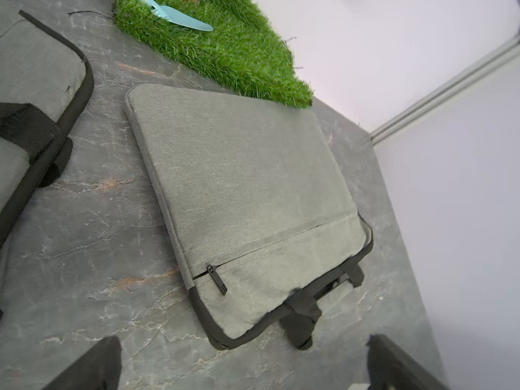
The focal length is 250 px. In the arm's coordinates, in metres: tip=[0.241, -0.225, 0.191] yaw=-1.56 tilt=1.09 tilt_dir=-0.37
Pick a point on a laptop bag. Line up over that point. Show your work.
Laptop bag: at (244, 184)
Where the gripper would land: (123, 354)
Error right in the image ≈ 0.103 m
Error up in the image ≈ 0.183 m
Image right, in the arm's axes = (cos(yaw), sin(yaw)) = (cos(-1.56), sin(-1.56)) = (0.011, -1.000)
Image up, in the arm's axes = (-sin(yaw), cos(yaw)) = (1.000, 0.011)
Move = error right × image right + error up × image up = 0.103 × (0.011, -1.000) + 0.183 × (1.000, 0.011) = (0.184, -0.101) m
Target = tip + move = (0.241, -0.225) + (0.184, -0.101) = (0.425, -0.326) m
Length of the move = √(0.184² + (-0.101)²) = 0.210 m
Already lined up (within 0.02 m)? 0.210 ≥ 0.02, so no
